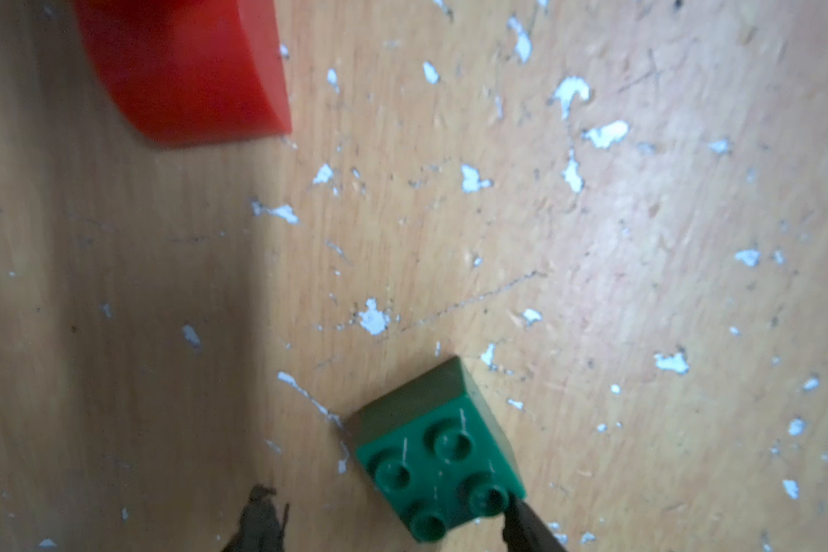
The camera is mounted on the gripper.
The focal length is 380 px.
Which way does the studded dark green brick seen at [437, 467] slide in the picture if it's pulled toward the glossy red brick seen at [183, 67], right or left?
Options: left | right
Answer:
left
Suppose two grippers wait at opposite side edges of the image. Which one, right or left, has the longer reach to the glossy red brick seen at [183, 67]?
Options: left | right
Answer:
right
